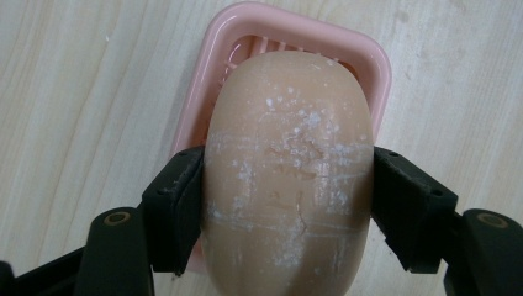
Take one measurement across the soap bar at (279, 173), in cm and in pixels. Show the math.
True size ≈ 5.0 cm
Endpoints: (203, 170), (371, 178)
Size in the image = √((371 − 203)² + (178 − 170)²) = 168 px
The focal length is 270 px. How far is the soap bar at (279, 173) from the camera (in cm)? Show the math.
Depth = focal length × true size / size in the image = 270 × 5.0 / 168 = 8.0 cm
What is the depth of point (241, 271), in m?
0.07
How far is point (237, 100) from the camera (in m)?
0.08
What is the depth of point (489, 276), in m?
0.05
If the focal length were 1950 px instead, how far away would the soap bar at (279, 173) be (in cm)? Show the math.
Depth = focal length × true size / size in the image = 1950 × 5.0 / 168 = 58.0 cm
